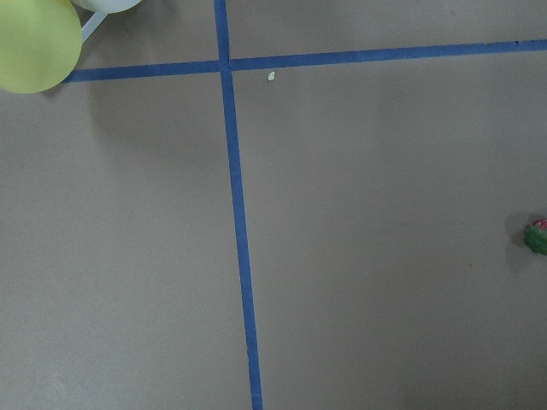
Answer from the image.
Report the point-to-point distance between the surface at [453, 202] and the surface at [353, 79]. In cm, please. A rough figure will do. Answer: 15 cm
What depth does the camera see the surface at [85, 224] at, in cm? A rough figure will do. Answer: 35 cm
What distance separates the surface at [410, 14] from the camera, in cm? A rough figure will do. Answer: 35 cm
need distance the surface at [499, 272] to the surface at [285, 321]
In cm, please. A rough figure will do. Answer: 21 cm
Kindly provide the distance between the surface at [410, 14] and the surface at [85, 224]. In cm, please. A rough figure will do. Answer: 34 cm
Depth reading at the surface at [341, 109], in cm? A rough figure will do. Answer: 35 cm
